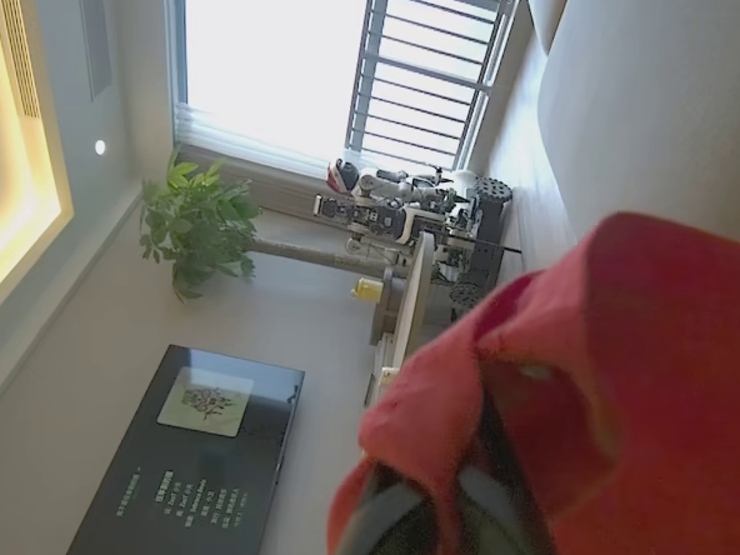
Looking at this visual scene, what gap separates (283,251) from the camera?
3719 millimetres

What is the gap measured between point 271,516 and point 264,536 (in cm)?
12.9

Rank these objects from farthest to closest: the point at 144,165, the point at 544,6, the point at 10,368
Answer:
the point at 144,165, the point at 10,368, the point at 544,6

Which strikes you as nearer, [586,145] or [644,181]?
[644,181]

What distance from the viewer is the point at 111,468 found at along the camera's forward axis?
2822 mm

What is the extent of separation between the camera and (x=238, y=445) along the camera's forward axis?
293.8 cm

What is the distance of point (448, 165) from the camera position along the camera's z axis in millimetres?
4057

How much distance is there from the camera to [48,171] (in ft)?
11.17

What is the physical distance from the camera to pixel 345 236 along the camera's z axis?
13.244 ft

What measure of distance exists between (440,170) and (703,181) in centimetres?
310.8

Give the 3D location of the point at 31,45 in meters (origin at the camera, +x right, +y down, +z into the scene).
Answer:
(-1.506, -1.039, 2.953)

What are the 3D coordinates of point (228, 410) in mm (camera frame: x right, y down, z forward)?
(-672, 643, 3065)

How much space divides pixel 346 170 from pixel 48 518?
206.2cm

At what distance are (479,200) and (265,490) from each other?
1688mm

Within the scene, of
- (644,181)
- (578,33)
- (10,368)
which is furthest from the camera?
(10,368)

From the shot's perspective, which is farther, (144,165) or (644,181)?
(144,165)

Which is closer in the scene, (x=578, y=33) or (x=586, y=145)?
(x=586, y=145)

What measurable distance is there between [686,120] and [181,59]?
3615 mm

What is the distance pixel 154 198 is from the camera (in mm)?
3661

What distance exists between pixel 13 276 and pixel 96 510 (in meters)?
1.25

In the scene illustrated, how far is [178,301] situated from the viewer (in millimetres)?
3609

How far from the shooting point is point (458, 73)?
370.8 centimetres

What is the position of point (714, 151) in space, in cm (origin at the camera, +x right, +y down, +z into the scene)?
(37.2, -13.6, 63.9)
